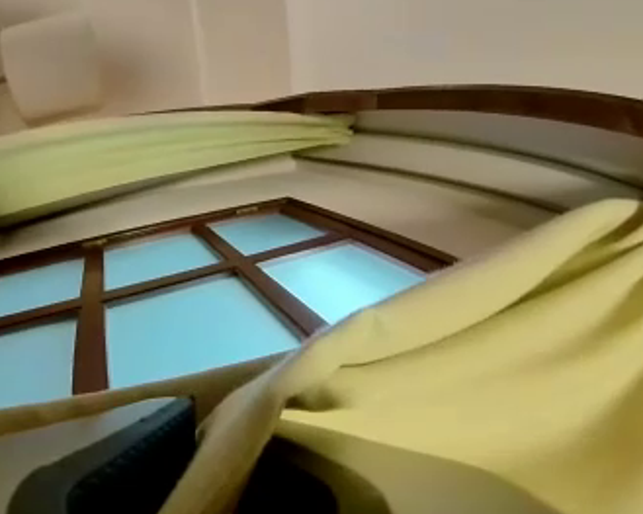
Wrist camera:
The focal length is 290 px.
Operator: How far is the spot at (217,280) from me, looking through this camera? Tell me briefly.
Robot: 0.456 m from the camera.
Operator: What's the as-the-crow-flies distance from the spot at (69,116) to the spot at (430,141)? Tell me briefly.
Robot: Somewhere around 1.448 m.
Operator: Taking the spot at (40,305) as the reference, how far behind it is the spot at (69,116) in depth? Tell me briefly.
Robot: 0.577 m behind.
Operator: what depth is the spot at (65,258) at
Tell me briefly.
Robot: Looks like 0.490 m.
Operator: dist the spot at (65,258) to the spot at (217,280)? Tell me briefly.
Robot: Close to 0.399 m.
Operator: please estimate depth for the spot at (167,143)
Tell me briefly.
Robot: Depth: 0.685 m.
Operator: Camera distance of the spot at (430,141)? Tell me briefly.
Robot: Maybe 0.910 m.
